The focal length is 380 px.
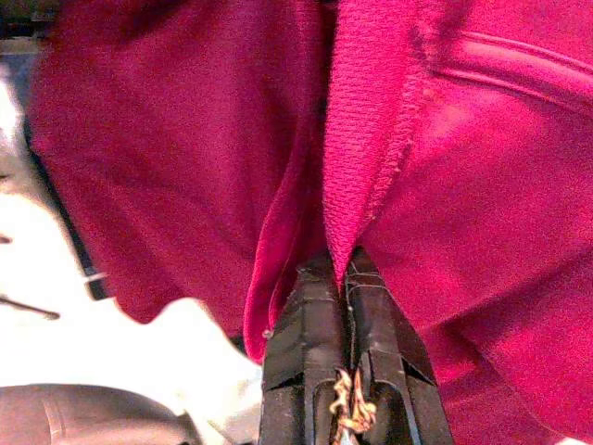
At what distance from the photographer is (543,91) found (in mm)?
78

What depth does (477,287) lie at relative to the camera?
4.20 inches

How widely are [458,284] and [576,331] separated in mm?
35

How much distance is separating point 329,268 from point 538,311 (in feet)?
0.23

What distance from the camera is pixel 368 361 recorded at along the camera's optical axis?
0.207ft

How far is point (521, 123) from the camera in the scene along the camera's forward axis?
83 mm

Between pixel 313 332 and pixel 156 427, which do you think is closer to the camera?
pixel 313 332

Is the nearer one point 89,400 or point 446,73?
point 446,73

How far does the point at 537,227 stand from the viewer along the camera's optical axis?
9.4cm

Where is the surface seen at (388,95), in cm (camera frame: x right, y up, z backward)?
(1.8, 2.5, -7.6)

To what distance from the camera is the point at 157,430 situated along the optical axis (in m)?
0.43

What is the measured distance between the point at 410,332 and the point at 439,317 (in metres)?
0.05

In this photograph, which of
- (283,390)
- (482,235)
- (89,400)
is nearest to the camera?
(283,390)

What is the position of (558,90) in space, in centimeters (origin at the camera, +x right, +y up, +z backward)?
(5.4, 2.6, -7.7)

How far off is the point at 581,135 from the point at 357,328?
6.5cm

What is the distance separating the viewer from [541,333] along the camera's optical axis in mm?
110

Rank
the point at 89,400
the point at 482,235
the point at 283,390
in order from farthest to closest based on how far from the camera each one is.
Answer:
the point at 89,400, the point at 482,235, the point at 283,390

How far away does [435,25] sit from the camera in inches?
2.90

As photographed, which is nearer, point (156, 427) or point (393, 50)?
point (393, 50)

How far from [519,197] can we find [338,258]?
1.90 inches

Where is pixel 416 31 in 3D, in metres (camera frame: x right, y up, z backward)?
(0.023, 0.037, -0.073)

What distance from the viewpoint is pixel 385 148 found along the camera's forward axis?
81 millimetres
